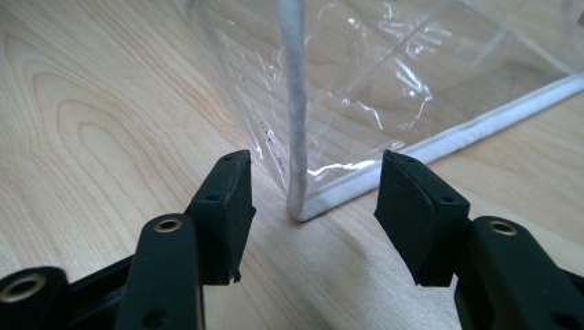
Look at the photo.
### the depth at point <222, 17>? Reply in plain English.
Maybe 20.3 cm.

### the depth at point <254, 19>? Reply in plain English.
Maybe 20.3 cm.

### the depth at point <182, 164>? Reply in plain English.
Maybe 13.6 cm.

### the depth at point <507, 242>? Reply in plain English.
Maybe 6.1 cm.

